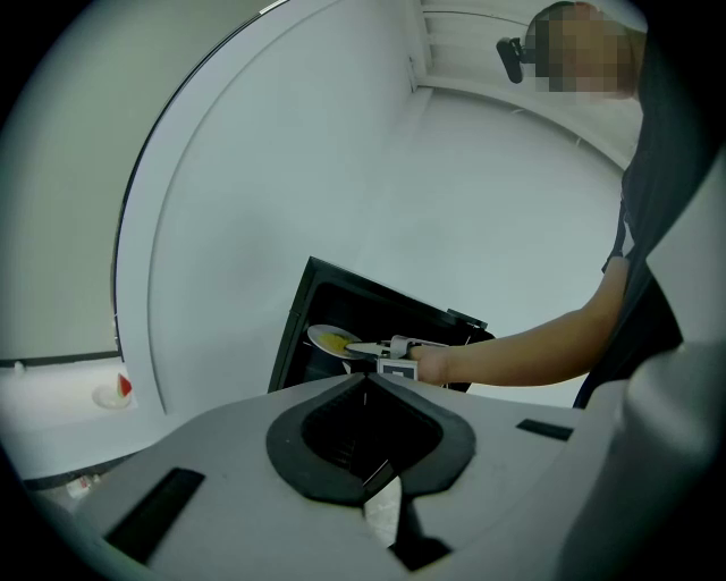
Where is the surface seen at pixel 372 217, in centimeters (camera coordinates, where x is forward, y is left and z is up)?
(104.0, -5.4, 46.4)

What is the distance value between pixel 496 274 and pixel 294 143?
3.753 ft

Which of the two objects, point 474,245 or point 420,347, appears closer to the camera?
point 420,347

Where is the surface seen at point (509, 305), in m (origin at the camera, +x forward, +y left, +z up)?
(0.791, -0.819, -0.089)

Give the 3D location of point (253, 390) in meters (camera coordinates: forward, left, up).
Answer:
(0.600, 0.477, -0.436)

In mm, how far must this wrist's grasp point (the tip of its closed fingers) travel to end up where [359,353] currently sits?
219

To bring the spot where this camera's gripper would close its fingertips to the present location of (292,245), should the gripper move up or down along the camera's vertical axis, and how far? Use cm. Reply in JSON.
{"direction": "up", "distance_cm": 24.3}

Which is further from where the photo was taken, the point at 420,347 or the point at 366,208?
the point at 366,208

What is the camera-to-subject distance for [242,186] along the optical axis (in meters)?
0.423

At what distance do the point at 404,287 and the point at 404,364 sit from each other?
812 mm

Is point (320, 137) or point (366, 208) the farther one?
point (366, 208)

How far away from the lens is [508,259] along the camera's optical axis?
0.796 metres

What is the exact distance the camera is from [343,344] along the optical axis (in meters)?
0.383

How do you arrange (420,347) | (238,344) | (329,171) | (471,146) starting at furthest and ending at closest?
(471,146) → (329,171) → (238,344) → (420,347)

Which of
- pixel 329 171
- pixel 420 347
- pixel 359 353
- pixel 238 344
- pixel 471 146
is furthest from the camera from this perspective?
pixel 471 146

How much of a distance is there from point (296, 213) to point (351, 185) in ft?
1.307

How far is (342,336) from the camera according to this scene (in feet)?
1.388

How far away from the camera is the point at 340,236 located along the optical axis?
0.948 metres

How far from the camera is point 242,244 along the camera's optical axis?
0.502m

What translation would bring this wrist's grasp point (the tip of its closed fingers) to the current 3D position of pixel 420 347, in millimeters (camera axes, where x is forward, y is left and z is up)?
(150, -82, -40)

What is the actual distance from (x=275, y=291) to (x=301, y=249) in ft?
0.737

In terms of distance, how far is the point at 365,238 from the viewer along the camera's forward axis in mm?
1050

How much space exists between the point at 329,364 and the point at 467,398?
0.597 m

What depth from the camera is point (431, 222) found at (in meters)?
0.940

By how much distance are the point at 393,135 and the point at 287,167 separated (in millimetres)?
929

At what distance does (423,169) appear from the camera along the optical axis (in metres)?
0.953

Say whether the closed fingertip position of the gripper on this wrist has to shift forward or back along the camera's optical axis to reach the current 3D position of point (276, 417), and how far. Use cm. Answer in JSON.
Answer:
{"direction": "back", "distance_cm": 5.3}
